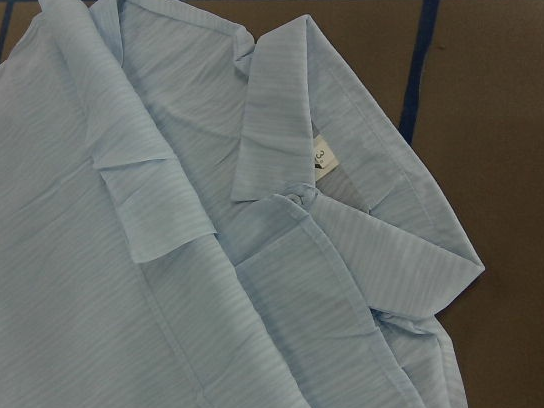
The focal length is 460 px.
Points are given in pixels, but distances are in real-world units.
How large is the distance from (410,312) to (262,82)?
7.04 inches

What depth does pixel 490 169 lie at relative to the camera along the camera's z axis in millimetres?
271

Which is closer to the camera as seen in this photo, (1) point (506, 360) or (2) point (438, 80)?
(1) point (506, 360)

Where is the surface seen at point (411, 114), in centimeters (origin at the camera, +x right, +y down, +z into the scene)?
(8.8, -5.7, 29.1)

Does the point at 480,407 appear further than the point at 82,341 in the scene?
No

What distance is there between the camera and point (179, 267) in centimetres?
33.0

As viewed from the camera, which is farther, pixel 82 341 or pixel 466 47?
pixel 82 341

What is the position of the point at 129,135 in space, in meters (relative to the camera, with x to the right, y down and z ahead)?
(-0.108, -0.052, 0.350)

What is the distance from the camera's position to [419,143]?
0.288 metres

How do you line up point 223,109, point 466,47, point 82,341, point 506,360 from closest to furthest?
1. point 506,360
2. point 466,47
3. point 223,109
4. point 82,341

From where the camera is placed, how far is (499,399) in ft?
0.842

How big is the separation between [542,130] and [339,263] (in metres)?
0.140

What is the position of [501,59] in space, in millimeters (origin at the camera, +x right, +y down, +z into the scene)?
(137, -86, 275)

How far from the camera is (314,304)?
0.297 meters

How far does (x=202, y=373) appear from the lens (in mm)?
317

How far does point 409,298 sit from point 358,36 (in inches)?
6.83

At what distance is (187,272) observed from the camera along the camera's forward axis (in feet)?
1.076

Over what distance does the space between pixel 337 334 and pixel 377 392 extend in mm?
39

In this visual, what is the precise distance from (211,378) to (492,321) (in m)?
0.179

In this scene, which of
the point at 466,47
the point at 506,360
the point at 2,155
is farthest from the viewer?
the point at 2,155

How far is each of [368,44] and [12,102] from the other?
1.051ft

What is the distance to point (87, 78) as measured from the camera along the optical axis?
1.211ft

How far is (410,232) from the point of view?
0.922 ft
